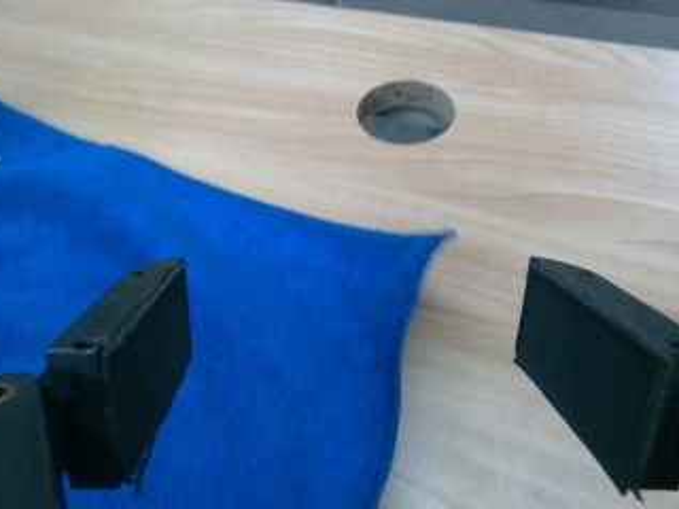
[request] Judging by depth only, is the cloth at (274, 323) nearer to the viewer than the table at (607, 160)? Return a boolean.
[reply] True
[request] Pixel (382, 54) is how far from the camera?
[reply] 10.6 in.
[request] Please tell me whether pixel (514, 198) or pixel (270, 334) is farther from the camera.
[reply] Pixel (514, 198).
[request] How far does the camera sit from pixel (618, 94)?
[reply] 9.3 in.
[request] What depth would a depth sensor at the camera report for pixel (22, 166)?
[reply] 8.6 in.
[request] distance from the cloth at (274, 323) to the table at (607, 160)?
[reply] 6.5 in.
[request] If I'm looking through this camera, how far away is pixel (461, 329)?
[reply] 6.8 in.
